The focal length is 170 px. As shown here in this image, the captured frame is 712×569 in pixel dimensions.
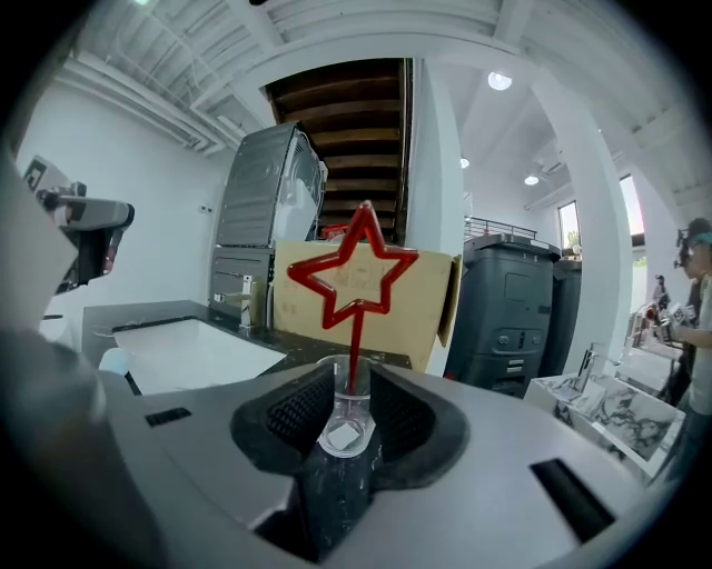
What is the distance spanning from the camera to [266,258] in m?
0.828

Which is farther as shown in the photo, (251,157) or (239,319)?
(251,157)

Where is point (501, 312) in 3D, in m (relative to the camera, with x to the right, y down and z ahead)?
(0.685, 0.141, 0.627)

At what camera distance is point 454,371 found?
0.752m

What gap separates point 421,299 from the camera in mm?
415

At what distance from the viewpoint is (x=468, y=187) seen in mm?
3292

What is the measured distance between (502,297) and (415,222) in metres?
0.971

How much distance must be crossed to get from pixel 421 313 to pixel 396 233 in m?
2.094

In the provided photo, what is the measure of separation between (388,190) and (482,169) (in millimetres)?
2991

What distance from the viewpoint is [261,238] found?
2.726 ft

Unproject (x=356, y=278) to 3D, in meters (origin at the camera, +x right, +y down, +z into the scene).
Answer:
(0.005, -0.011, 0.436)

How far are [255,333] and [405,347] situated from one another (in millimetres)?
448

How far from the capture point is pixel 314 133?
4.751 feet

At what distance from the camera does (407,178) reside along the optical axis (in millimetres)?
1921

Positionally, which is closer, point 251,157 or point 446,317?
point 446,317

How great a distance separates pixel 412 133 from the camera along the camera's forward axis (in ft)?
4.828

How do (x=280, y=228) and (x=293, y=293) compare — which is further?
(x=280, y=228)
